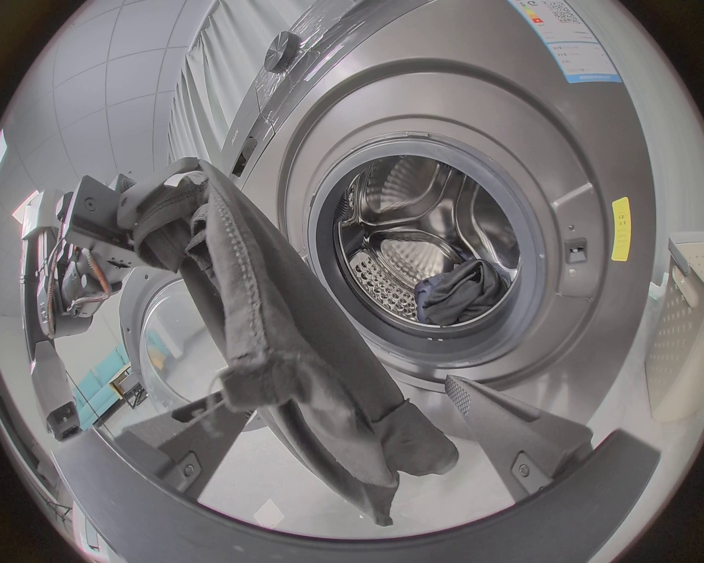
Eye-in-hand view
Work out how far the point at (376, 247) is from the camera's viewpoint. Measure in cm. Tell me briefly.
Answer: The z-distance from the camera to the point at (376, 247) is 59.7 centimeters.
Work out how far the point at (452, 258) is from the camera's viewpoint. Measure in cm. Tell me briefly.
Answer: The z-distance from the camera to the point at (452, 258) is 45.7 centimeters.
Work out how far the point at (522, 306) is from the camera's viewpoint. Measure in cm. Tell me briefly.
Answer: The z-distance from the camera to the point at (522, 306) is 15.8 centimeters.
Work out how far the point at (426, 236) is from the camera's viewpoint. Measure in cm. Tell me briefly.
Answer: The z-distance from the camera to the point at (426, 236) is 47.4 centimeters.
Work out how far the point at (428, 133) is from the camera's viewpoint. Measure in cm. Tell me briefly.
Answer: The z-distance from the camera to the point at (428, 133) is 13.7 centimeters.
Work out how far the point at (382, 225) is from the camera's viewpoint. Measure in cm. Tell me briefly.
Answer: The z-distance from the camera to the point at (382, 225) is 54.1 centimeters.
